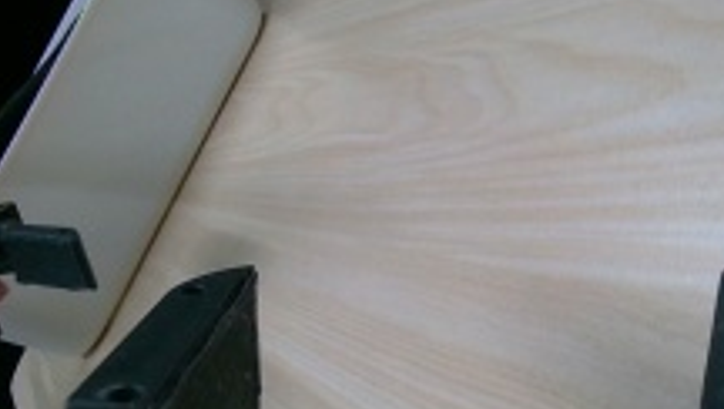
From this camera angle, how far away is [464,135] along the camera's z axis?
0.230 metres

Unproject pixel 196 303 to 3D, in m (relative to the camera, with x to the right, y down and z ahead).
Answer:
(-0.020, 0.012, 0.090)

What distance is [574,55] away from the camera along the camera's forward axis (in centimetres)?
20.1

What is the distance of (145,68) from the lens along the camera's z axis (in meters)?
0.443

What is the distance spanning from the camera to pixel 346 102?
0.320m

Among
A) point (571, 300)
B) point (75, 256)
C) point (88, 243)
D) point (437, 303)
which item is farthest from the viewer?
point (88, 243)

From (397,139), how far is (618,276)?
4.98 inches

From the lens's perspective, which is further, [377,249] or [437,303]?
[377,249]

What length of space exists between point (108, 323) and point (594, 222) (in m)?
0.368

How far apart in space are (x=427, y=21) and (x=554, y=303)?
0.523 feet

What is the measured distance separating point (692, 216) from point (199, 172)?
0.357 meters

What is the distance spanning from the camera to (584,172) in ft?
0.578

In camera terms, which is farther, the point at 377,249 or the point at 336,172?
the point at 336,172

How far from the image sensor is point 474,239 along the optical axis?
0.200 metres

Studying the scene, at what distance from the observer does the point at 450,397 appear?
177mm

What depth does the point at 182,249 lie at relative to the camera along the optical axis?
1.356ft

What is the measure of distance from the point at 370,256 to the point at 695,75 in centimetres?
11.7

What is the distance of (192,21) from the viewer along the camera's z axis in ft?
1.497

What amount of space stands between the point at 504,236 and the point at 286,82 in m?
0.235

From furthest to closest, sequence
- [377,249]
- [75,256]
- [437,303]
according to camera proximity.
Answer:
1. [75,256]
2. [377,249]
3. [437,303]

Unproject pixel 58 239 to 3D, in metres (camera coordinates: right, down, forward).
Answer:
(-0.114, 0.014, 0.284)

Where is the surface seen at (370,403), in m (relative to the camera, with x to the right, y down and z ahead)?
(0.003, 0.057, 0.203)

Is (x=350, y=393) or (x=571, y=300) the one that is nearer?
(x=571, y=300)
